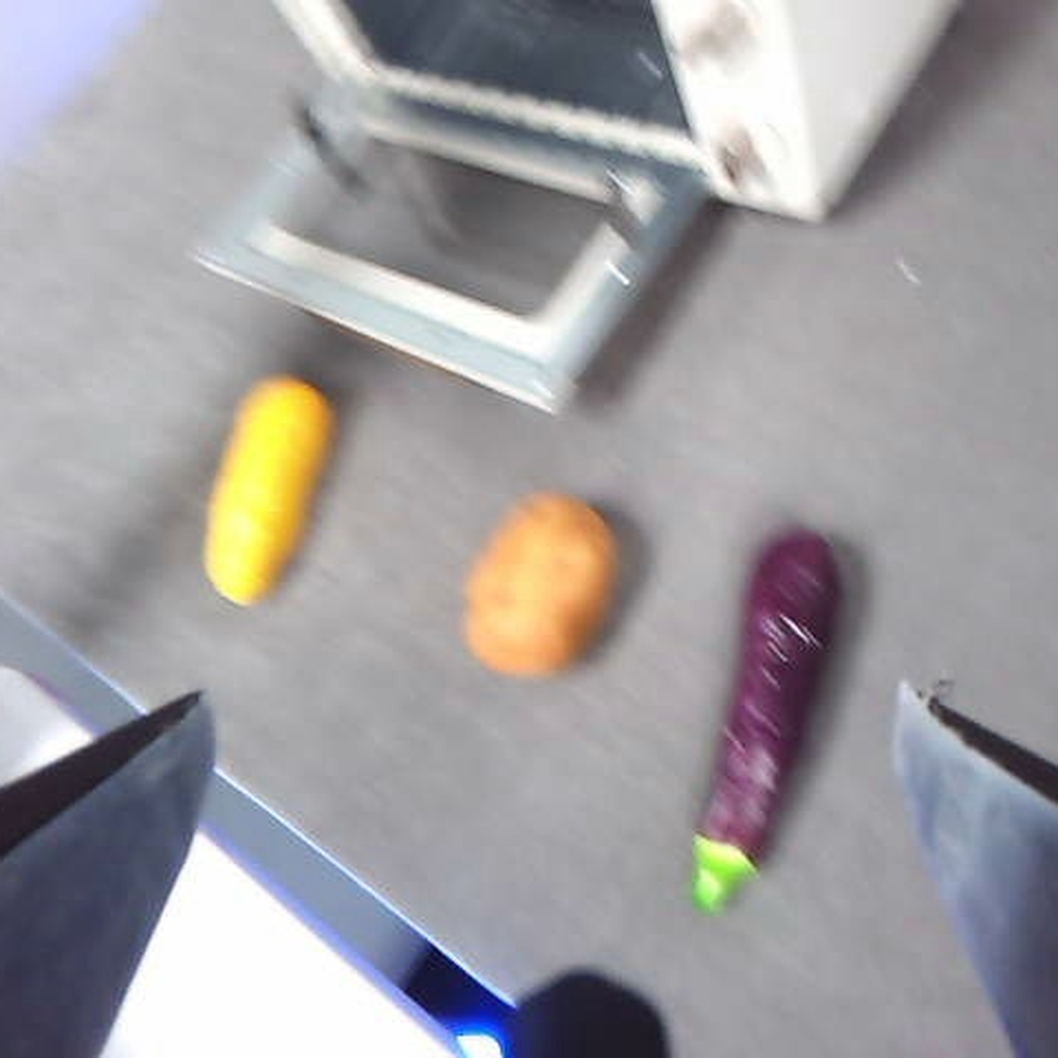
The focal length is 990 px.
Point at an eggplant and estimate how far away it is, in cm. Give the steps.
Location: (772, 682)
Edge pixels: (725, 712), (809, 730)
Apparent span = sqrt((809 - 725)**2 + (730 - 712)**2) = 86 px
True span ~ 3.6 cm
Depth = focal length * true span / apparent span = 990 * 3.6 / 86 = 41.4 cm
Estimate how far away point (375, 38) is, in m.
0.604
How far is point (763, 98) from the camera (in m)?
0.456
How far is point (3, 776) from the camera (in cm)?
58.1
